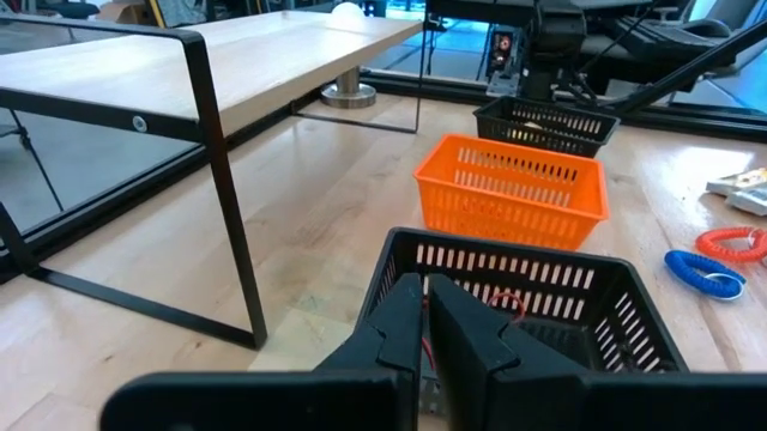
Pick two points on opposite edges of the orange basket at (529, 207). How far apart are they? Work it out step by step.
True span ≈ 14.9 cm
Opposite edges: (415, 177), (608, 209)
Span in the image = sqrt((608 - 415)^2 + (209 - 177)^2) = 196 px
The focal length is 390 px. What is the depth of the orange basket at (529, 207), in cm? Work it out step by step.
Distance = focal length * true span / span in the image = 390 * 14.9 / 196 = 29.6 cm
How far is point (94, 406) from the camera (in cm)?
21.1
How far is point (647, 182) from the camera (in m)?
0.461
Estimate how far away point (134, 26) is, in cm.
15.7
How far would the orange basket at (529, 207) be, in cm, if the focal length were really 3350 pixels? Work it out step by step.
Distance = focal length * true span / span in the image = 3350 * 14.9 / 196 = 254.7 cm
